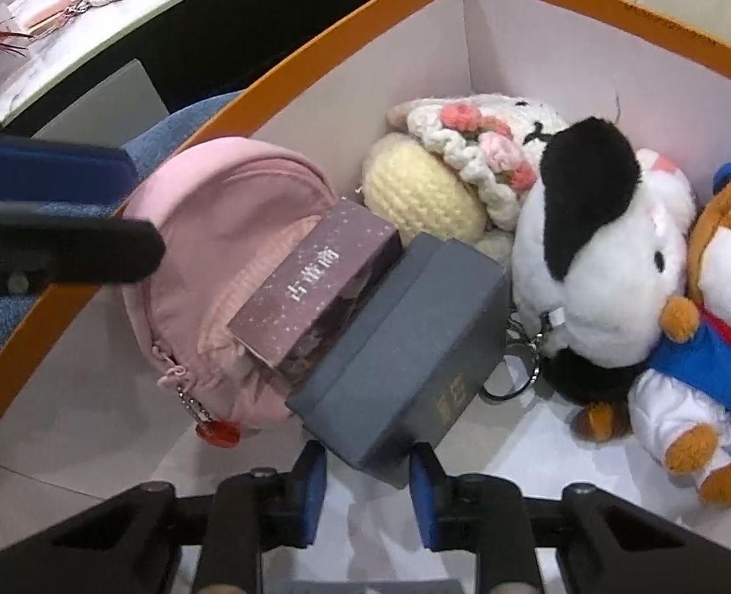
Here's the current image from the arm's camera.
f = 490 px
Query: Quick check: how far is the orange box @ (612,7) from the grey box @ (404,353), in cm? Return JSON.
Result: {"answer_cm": 16.0}
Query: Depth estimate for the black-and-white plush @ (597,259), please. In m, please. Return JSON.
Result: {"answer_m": 0.144}
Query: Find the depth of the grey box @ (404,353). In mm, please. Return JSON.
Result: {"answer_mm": 137}
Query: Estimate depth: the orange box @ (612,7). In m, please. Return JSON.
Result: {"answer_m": 0.161}
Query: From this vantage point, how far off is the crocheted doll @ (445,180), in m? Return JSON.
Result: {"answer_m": 0.174}
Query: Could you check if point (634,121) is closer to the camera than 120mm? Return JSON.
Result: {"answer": false}
